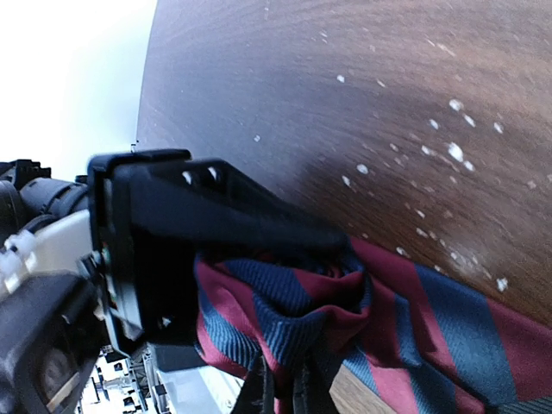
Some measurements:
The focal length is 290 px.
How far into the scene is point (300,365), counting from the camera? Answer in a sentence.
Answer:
The z-distance from the camera to point (300,365) is 3.0 inches.
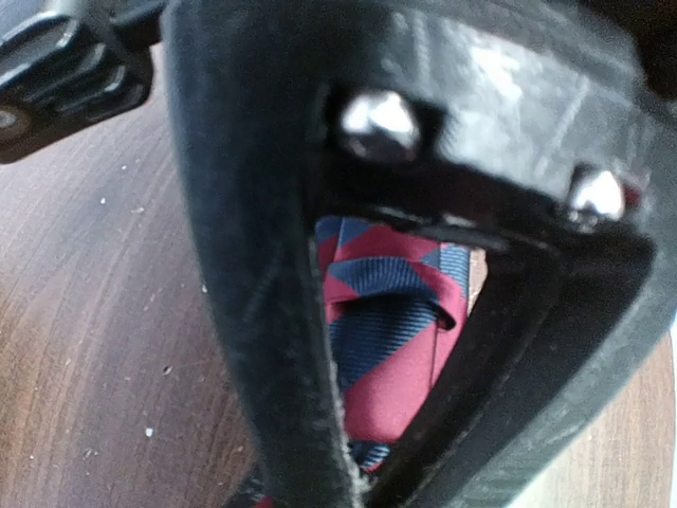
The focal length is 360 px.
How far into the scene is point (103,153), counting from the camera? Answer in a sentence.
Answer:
The z-distance from the camera to point (103,153) is 6.2 inches.
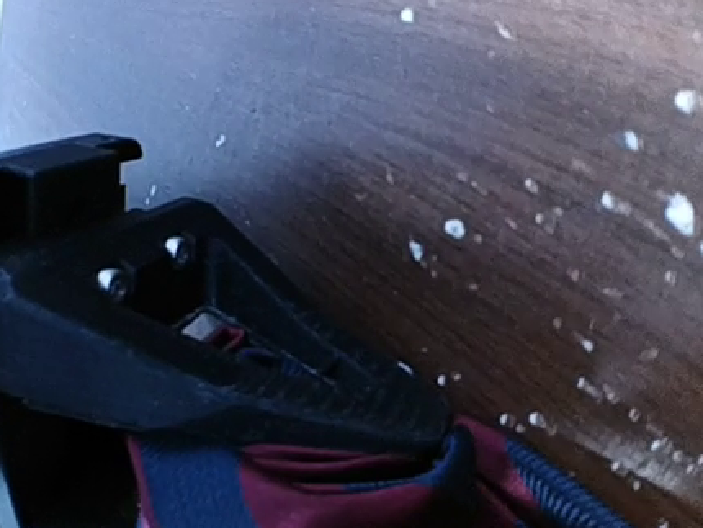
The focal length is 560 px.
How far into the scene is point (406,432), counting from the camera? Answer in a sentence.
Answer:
The z-distance from the camera to point (406,432) is 3.5 inches.
